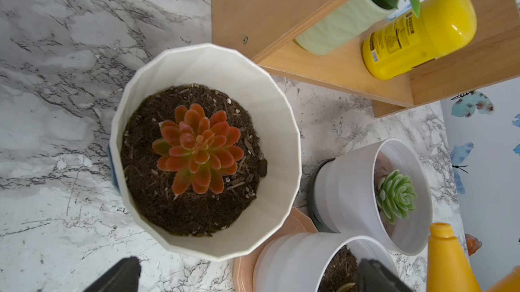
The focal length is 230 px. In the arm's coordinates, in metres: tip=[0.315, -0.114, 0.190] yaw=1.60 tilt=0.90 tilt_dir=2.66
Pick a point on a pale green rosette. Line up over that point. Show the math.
Pale green rosette: at (394, 194)
Going straight down, the gripper lands at: (201, 251)
Offset right in the picture ≈ 0.244 m
Offset up in the picture ≈ 0.038 m
Picture right, in the arm's axes = (cos(yaw), sin(yaw)) = (cos(1.60), sin(1.60)) = (-0.029, 1.000)
Picture up, in the arm's axes = (-sin(yaw), cos(yaw)) = (-1.000, -0.029)
Move = offset right × picture right + offset up × picture up = 0.244 × (-0.029, 1.000) + 0.038 × (-1.000, -0.029) = (-0.045, 0.243) m
New position = tip + move = (0.315, -0.114) + (-0.045, 0.243) = (0.270, 0.129) m
Length of the move = √((-0.045)² + 0.243²) = 0.247 m
Lined up to begin with (within 0.02 m)? 0.247 ≥ 0.02, so no
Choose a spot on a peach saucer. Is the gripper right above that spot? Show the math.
Peach saucer: at (243, 283)
Going straight down, the gripper lands at: (201, 251)
Offset right in the picture ≈ 0.098 m
Offset up in the picture ≈ -0.056 m
Picture right, in the arm's axes = (cos(yaw), sin(yaw)) = (cos(1.60), sin(1.60)) = (-0.029, 1.000)
Picture up, in the arm's axes = (-sin(yaw), cos(yaw)) = (-1.000, -0.029)
Move = offset right × picture right + offset up × picture up = 0.098 × (-0.029, 1.000) + (-0.056) × (-1.000, -0.029) = (0.053, 0.100) m
New position = tip + move = (0.315, -0.114) + (0.053, 0.100) = (0.368, -0.014) m
Length of the move = √(0.053² + 0.100²) = 0.113 m
Lined up (within 0.02 m)? 0.113 ≥ 0.02, so no
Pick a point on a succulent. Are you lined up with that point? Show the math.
Succulent: at (199, 150)
Going straight down, the gripper lands at: (201, 251)
Offset right in the picture ≈ 0.000 m
Offset up in the picture ≈ 0.061 m
Picture right, in the arm's axes = (cos(yaw), sin(yaw)) = (cos(1.60), sin(1.60)) = (-0.029, 1.000)
Picture up, in the arm's axes = (-sin(yaw), cos(yaw)) = (-1.000, -0.029)
Move = offset right × picture right + offset up × picture up = 0.000 × (-0.029, 1.000) + 0.061 × (-1.000, -0.029) = (-0.061, -0.002) m
New position = tip + move = (0.315, -0.114) + (-0.061, -0.002) = (0.254, -0.116) m
Length of the move = √((-0.061)² + (-0.002)²) = 0.061 m
Lined up (within 0.02 m)? 0.061 ≥ 0.02, so no
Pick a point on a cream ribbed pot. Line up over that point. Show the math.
Cream ribbed pot: at (276, 129)
Going straight down, the gripper lands at: (201, 251)
Offset right in the picture ≈ 0.074 m
Offset up in the picture ≈ 0.088 m
Picture right, in the arm's axes = (cos(yaw), sin(yaw)) = (cos(1.60), sin(1.60)) = (-0.029, 1.000)
Picture up, in the arm's axes = (-sin(yaw), cos(yaw)) = (-1.000, -0.029)
Move = offset right × picture right + offset up × picture up = 0.074 × (-0.029, 1.000) + 0.088 × (-1.000, -0.029) = (-0.090, 0.071) m
New position = tip + move = (0.315, -0.114) + (-0.090, 0.071) = (0.225, -0.043) m
Length of the move = √((-0.090)² + 0.071²) = 0.115 m
Lined up to begin with (within 0.02 m)? 0.115 ≥ 0.02, so no
